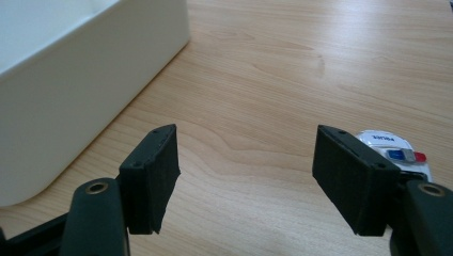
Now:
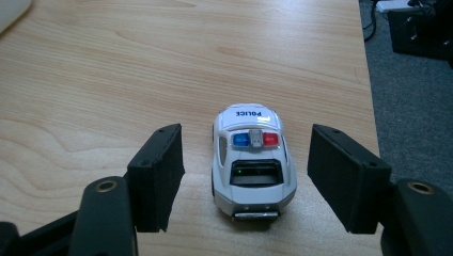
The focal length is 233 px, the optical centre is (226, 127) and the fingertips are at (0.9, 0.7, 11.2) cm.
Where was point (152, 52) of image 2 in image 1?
[284, 83]
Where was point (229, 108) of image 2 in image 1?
[364, 132]
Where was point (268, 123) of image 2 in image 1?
[403, 147]
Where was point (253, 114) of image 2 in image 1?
[387, 139]
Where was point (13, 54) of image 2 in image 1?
[180, 75]
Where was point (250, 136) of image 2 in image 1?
[403, 152]
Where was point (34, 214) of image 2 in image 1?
[216, 189]
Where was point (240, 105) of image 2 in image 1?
[372, 131]
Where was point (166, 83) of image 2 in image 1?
[300, 108]
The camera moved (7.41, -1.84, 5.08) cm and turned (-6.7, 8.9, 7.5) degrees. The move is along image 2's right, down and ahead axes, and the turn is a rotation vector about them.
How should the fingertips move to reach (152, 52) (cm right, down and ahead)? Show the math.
In image 1: (284, 83)
Lens distortion: small
Corrected for the turn = (284, 83) rotated by (6.7, -8.9, -7.5) degrees = (240, 51)
Disparity in x = 240 - 152 = 88 px
Pixels from centre = 240 - 226 = 14 px
Depth = (focal length · move right - pixels from centre · move ahead) / disparity = (233 · 7.41 - 14 · 5.08) / 88 = (1726.53 - 71.12) / 88 = 1655.41 / 88 = 18.8 cm
Right of the camera = (x - centre x) · depth / focal length = (152 - 226) · 18.8 / 233 = -6.0 cm
Down from the camera = (y - centre y) · depth / focal length = (52 - 127) · 18.8 / 233 = -6.1 cm
Offset = (right, down, depth) - fingertips = (-6.0, -6.1, 18.8) - (0.9, 0.7, 11.2) = (-6.9, -6.8, 7.6) cm
Is that point where the fingertips would close? no
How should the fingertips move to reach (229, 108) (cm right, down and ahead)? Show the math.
In image 1: (364, 132)
Lens distortion: small
Corrected for the turn = (364, 132) rotated by (6.7, -8.9, -7.5) degrees = (318, 91)
Disparity in x = 318 - 229 = 89 px
Pixels from centre = 318 - 226 = 92 px
Depth = (focal length · move right - pixels from centre · move ahead) / disparity = (233 · 7.41 - 92 · 5.08) / 89 = (1726.53 - 467.36) / 89 = 1259.17 / 89 = 14.1 cm
Right of the camera = (x - centre x) · depth / focal length = (229 - 226) · 14.1 / 233 = 0.2 cm
Down from the camera = (y - centre y) · depth / focal length = (108 - 127) · 14.1 / 233 = -1.1 cm
Offset = (right, down, depth) - fingertips = (0.2, -1.1, 14.1) - (0.9, 0.7, 11.2) = (-0.7, -1.8, 2.9) cm
Is that point where the fingertips would close? no
